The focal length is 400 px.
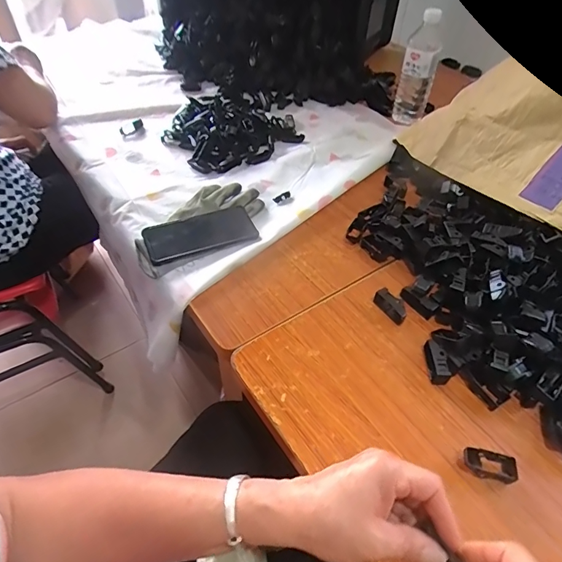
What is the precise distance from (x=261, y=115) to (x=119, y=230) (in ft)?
1.335

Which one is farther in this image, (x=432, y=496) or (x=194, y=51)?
(x=194, y=51)

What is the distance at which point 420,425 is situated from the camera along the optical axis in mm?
435

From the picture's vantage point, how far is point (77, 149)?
73.5 cm

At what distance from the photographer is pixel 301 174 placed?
0.728 m

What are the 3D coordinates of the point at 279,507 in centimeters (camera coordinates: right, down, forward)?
(-0.1, 16.4, 29.5)

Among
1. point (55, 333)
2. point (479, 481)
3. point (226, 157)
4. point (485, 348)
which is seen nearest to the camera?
point (479, 481)

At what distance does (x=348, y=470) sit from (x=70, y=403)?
98.7 cm

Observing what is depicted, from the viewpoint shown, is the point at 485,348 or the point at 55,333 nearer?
the point at 485,348

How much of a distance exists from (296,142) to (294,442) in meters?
0.579

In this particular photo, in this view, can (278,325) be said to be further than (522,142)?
No

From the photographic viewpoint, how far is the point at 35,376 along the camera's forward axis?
1.046 m

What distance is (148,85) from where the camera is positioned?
37.69 inches

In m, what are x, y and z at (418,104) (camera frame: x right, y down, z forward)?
(0.286, -0.366, 0.833)

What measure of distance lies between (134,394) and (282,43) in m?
0.965

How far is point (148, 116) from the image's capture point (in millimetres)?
841

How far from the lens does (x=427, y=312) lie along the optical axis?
530mm

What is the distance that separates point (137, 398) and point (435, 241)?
90.4 centimetres

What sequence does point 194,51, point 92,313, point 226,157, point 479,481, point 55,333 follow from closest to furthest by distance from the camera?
point 479,481 < point 226,157 < point 55,333 < point 194,51 < point 92,313

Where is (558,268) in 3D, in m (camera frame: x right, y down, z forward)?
(0.375, -0.017, 0.542)

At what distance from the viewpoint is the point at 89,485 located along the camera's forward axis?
31.2cm

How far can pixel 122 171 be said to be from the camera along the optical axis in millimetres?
716

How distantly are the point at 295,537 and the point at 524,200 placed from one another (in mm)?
538
